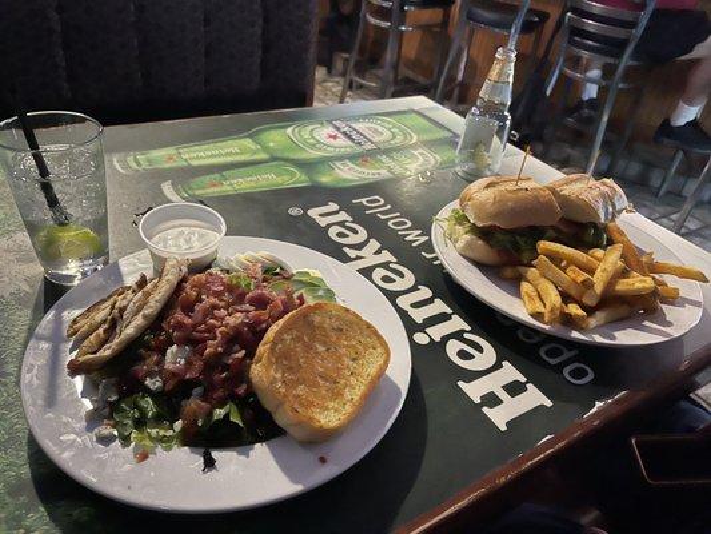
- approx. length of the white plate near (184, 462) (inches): 10
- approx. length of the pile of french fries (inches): 7
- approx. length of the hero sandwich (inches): 7
